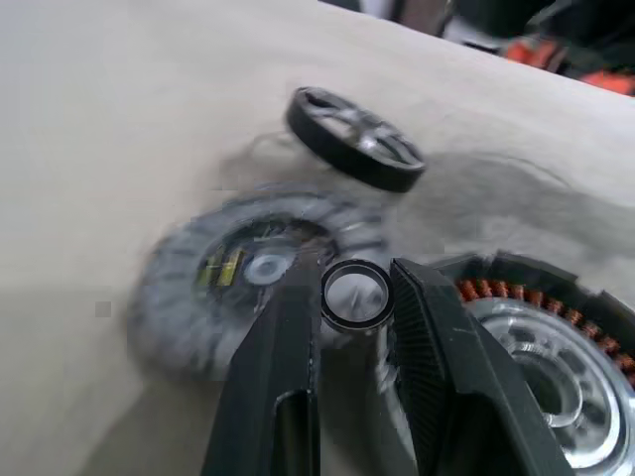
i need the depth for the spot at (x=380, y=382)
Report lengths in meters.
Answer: ~0.110 meters
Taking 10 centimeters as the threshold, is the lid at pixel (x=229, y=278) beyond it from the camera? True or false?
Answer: true
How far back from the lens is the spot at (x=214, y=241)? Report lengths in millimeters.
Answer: ~145 millimeters
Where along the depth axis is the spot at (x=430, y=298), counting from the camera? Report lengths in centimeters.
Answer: ~7.5 centimeters
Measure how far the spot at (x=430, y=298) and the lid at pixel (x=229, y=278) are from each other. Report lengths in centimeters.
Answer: ~7.9 centimeters
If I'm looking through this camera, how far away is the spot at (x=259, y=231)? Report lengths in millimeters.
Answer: ~151 millimeters
